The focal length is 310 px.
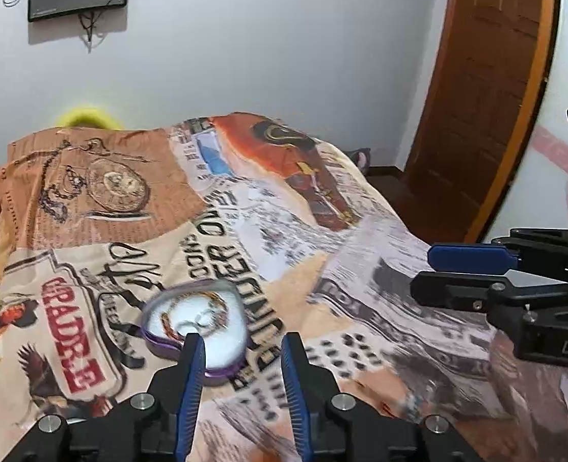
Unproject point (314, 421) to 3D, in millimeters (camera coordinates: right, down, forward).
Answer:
(9, 49, 71)

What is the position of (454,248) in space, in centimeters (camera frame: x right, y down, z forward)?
(10.6, 0.8, 17.4)

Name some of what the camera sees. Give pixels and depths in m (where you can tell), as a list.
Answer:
- brown wooden door (493,62)
- newspaper-and-poster print blanket (371,252): 0.408 m

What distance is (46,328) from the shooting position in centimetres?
22.4

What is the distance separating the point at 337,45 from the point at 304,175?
4.062 ft

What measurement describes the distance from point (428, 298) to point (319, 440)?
0.106 metres

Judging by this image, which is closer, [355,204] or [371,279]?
[371,279]

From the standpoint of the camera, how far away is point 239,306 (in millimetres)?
288

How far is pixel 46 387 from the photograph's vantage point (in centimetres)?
18.4

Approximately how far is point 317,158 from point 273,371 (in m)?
0.567

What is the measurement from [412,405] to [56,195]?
1.815 ft

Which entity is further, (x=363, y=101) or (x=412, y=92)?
(x=412, y=92)

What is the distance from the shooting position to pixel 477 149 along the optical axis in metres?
1.648

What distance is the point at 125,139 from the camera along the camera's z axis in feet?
2.091

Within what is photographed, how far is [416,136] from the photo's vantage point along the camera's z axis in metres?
2.077

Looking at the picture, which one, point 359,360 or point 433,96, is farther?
point 433,96

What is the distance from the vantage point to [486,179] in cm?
163.0

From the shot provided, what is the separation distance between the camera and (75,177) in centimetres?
44.8
